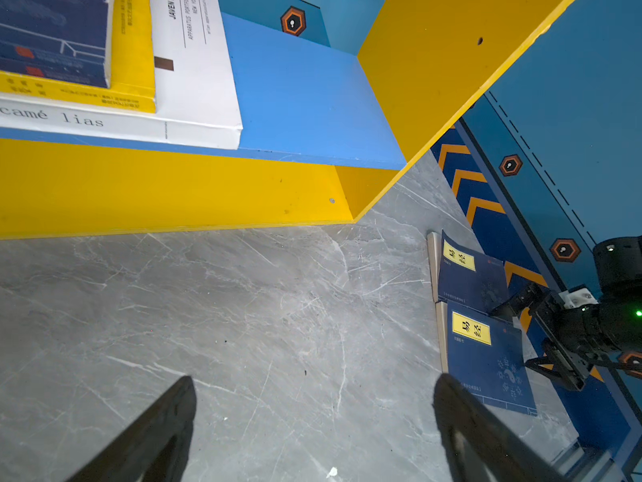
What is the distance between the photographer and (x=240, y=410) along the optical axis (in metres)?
0.280

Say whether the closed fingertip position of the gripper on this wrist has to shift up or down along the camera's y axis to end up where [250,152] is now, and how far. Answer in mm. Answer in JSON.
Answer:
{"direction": "up", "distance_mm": 127}

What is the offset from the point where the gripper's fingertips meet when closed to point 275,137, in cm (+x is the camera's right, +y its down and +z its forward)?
(-4.4, -14.6, 17.2)

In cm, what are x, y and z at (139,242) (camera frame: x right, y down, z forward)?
(-20.8, 0.1, 30.5)

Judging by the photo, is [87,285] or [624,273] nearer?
[87,285]

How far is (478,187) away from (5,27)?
2.526ft

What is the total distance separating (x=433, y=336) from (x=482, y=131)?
1.633 ft

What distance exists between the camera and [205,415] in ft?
0.870

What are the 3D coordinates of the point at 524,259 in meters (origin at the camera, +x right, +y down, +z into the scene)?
(0.440, 0.037, 0.592)

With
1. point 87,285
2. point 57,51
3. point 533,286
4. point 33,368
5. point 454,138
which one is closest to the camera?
point 57,51

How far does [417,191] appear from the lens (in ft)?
1.941

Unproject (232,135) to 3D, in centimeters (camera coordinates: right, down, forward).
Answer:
(-7.4, -8.2, 22.3)

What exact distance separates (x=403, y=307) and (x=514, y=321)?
27.3cm

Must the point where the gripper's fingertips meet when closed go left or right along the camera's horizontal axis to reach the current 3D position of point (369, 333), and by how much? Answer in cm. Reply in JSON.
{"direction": "right", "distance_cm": 7.0}

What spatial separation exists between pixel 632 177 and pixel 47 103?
2.447 ft

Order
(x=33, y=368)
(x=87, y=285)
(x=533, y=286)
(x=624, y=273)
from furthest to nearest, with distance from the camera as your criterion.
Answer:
(x=533, y=286) > (x=624, y=273) > (x=87, y=285) > (x=33, y=368)

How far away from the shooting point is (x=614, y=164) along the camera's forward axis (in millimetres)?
473

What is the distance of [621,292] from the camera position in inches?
13.68

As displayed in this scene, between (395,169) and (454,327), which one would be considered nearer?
(395,169)

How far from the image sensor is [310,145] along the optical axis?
284mm

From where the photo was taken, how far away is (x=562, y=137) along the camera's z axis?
0.530 meters

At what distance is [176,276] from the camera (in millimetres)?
307

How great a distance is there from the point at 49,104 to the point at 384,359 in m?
0.406

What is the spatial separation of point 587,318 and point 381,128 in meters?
0.360

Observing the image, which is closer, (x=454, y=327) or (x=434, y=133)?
(x=434, y=133)

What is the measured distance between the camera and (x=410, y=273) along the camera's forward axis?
47.3cm

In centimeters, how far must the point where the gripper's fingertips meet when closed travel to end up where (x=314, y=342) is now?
25.9
